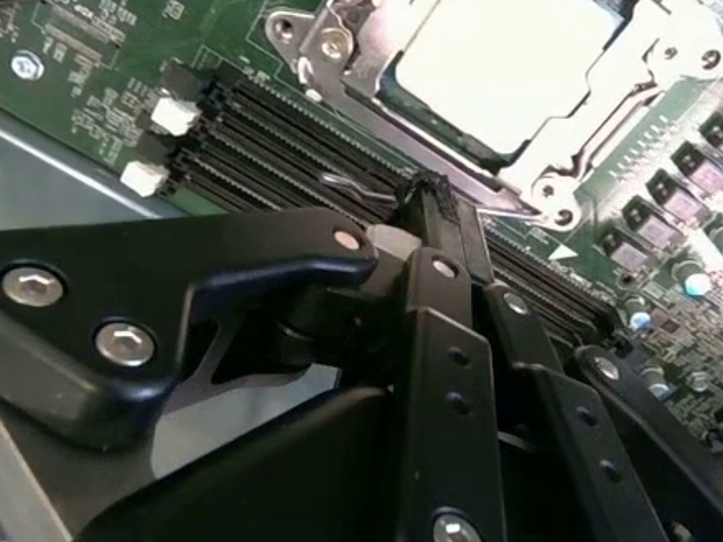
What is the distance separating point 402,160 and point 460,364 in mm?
101

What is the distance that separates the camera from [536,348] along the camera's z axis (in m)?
0.114

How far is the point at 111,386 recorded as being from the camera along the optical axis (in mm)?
70

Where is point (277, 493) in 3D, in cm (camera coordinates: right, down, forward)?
(-0.9, 2.4, 7.0)

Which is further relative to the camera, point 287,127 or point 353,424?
point 287,127

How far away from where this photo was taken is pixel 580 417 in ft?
0.306

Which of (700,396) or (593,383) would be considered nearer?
(593,383)

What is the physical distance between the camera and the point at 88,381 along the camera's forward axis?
0.070m

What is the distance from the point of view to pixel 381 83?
0.547 feet

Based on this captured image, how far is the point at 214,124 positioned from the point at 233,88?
0.012 m

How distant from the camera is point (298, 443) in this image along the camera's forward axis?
0.078 metres

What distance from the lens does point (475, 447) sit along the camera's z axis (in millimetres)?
78

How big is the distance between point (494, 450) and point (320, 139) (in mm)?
120

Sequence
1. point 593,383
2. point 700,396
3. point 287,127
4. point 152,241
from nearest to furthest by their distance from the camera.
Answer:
point 152,241
point 593,383
point 287,127
point 700,396

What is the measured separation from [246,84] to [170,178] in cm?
3.3

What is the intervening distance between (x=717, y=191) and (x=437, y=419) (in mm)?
145

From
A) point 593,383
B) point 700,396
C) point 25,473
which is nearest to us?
point 25,473

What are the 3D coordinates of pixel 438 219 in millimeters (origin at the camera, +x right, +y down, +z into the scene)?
(17, -11, 145)

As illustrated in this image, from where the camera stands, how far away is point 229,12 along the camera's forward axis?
0.166m

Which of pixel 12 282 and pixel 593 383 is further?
pixel 593 383

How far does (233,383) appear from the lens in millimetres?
108

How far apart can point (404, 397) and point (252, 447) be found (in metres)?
0.020

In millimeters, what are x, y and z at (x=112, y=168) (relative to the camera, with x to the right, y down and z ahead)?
(-72, -30, 192)
